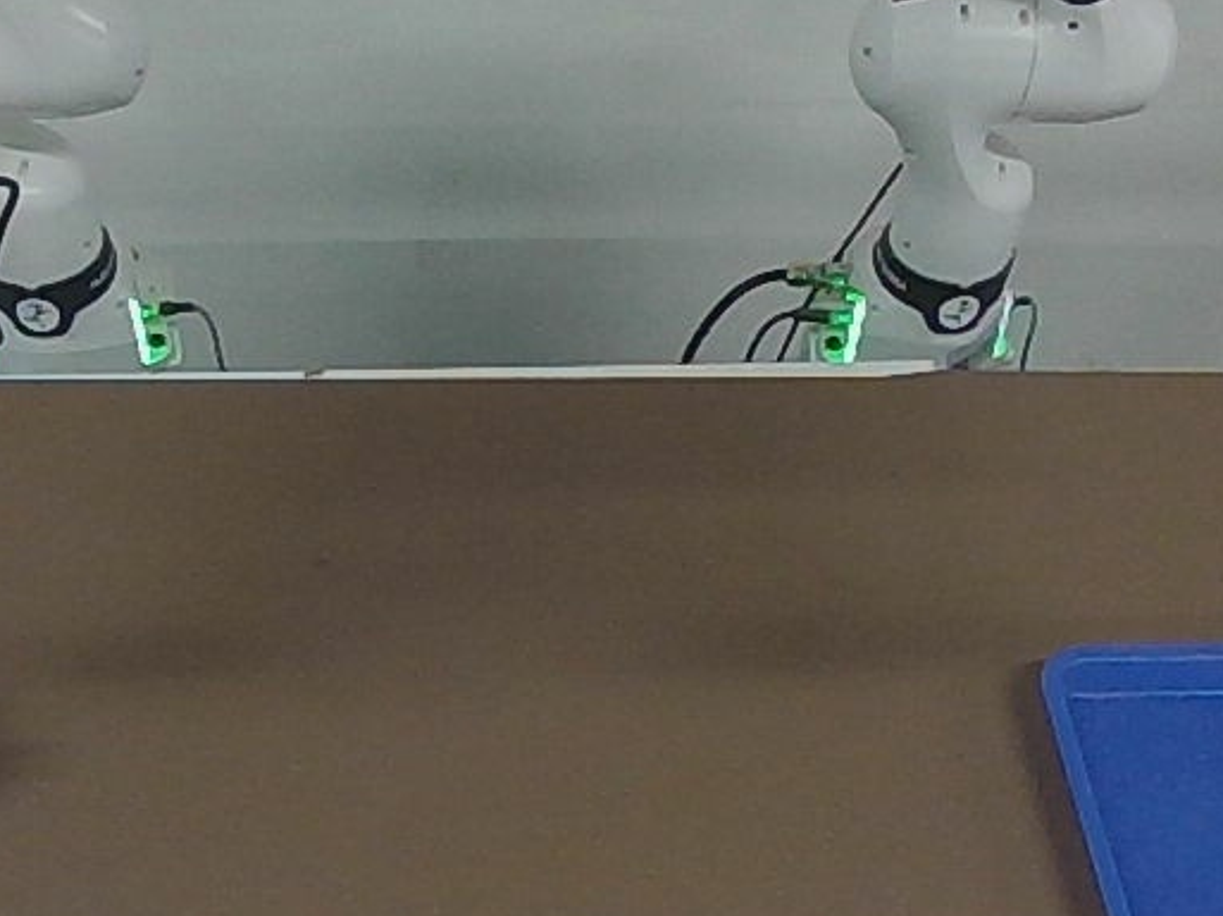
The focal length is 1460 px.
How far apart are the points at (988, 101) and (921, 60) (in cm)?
6.8
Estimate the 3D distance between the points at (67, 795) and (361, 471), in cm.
35.3
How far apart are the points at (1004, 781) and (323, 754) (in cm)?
47.7
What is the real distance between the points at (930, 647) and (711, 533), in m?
0.189
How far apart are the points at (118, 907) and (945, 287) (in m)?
0.878
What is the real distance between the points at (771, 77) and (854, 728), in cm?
100.8
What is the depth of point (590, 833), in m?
0.996
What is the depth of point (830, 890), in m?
0.974
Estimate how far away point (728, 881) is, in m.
0.977
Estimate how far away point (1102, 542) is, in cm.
114.8
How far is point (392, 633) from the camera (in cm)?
109.2
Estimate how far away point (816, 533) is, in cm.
115.5
